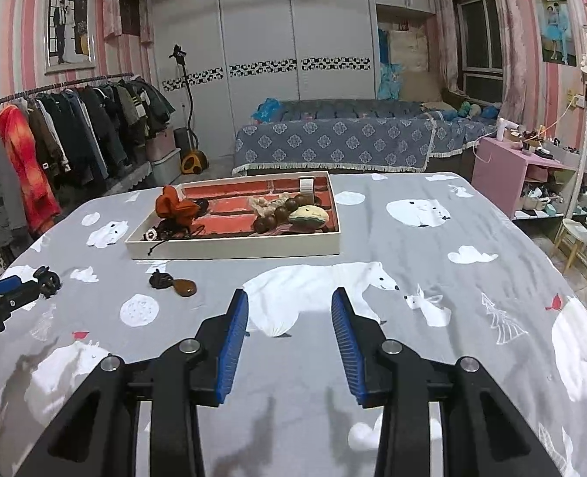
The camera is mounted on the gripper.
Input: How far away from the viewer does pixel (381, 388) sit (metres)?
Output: Approximately 0.063 m.
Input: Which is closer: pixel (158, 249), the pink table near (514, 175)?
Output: Pixel (158, 249).
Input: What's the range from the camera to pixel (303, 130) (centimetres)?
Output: The camera is 150.8 cm from pixel (303, 130).
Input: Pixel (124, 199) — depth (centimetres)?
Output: I'd estimate 60.7 cm.
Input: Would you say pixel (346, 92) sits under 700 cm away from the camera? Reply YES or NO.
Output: YES
